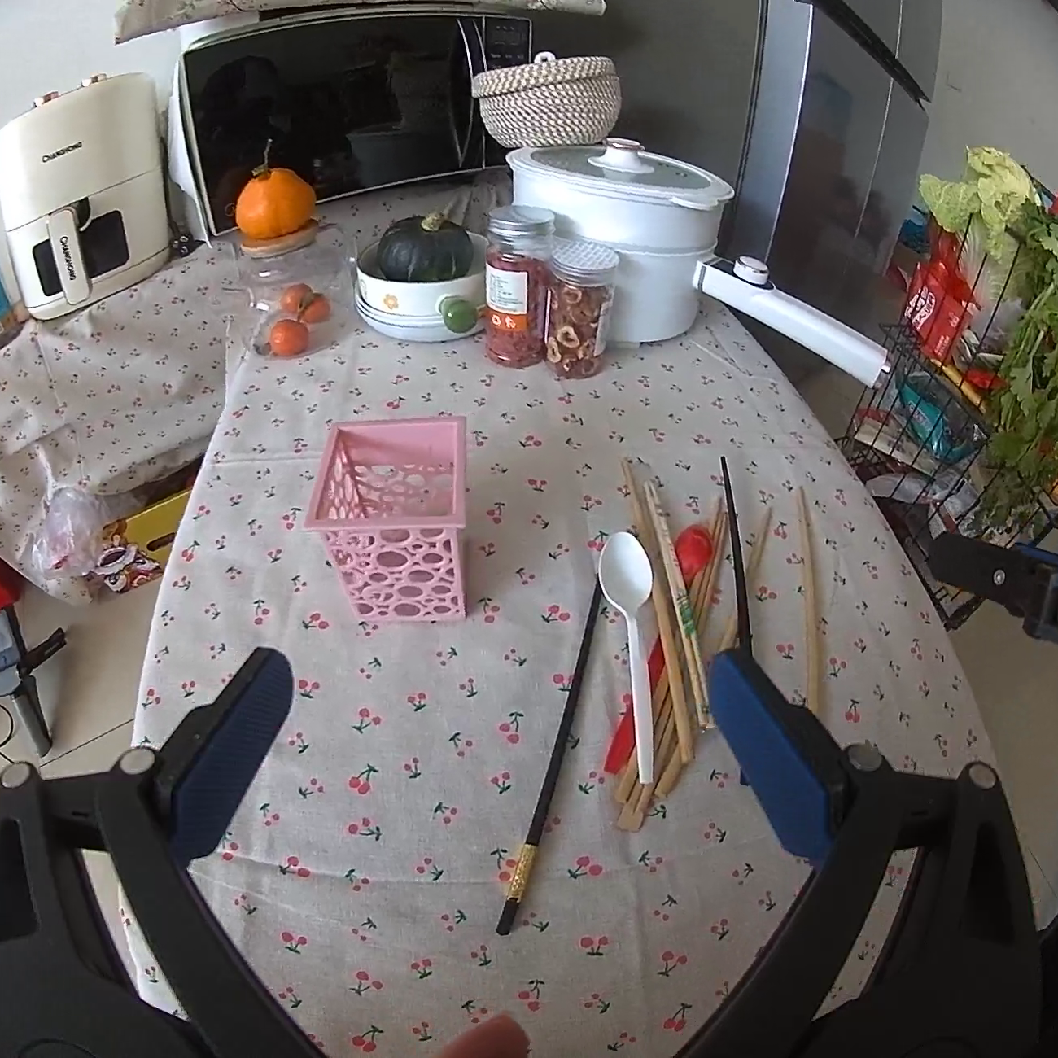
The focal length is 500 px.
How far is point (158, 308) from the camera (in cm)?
48.7
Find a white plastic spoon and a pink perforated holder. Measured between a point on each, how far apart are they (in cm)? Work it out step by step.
White plastic spoon: at (632, 619), depth ≈ 28.4 cm
Pink perforated holder: at (396, 530), depth ≈ 22.6 cm
Offset in the image plane ≈ 13.8 cm
Depth offset = 28.4 − 22.6 = 5.8 cm
Distance = √(offset in the image plane² + depth offset²) = √(13.8² + 5.8²) = 15.0 cm
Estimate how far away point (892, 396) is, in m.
0.48
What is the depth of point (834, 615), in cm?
29.4
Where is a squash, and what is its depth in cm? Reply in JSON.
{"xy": [423, 277], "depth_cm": 45.0}
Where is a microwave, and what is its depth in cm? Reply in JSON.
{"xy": [334, 115], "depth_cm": 42.5}
